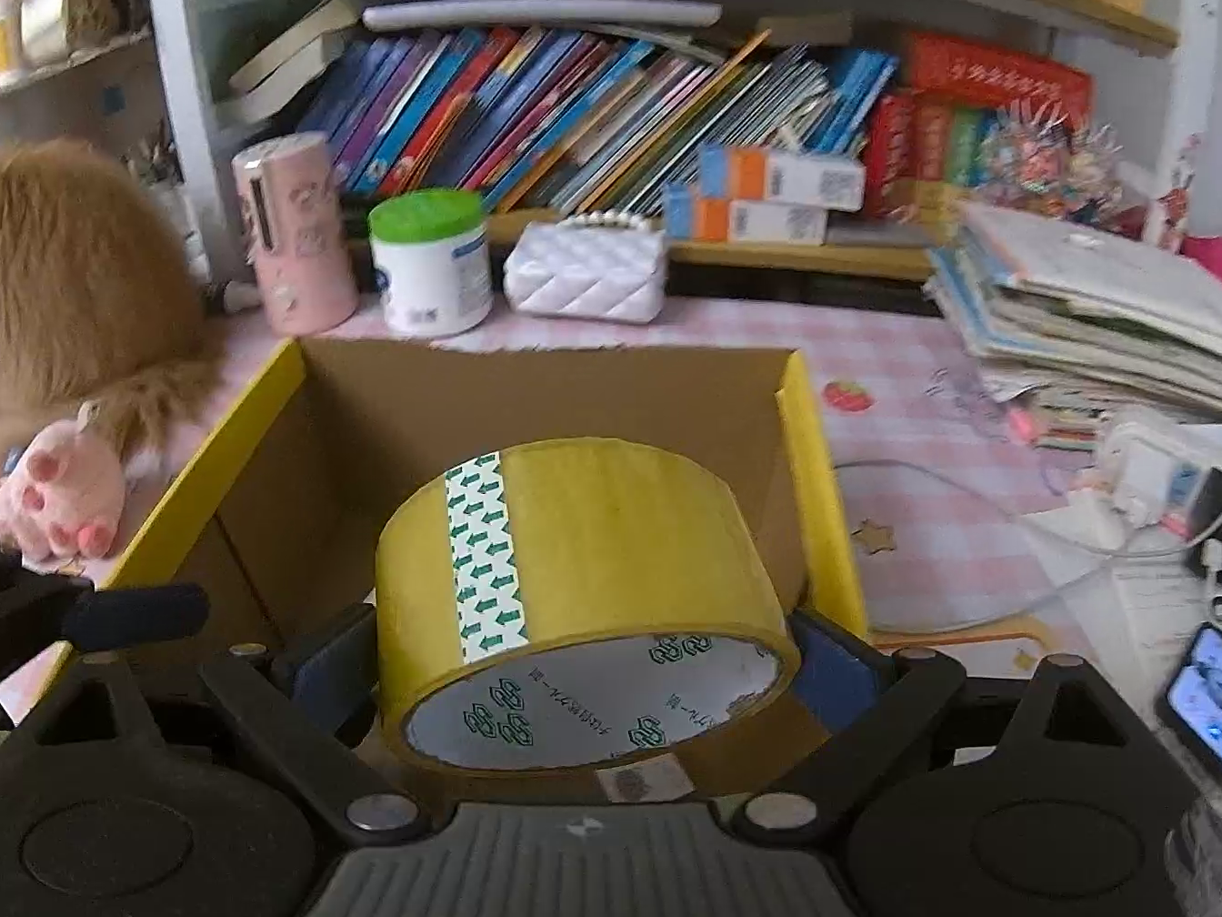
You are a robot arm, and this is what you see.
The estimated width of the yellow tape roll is seventy-three millimetres.
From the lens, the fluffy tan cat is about three hundred seventy-seven millimetres away.
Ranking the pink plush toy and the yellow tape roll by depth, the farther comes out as the pink plush toy.
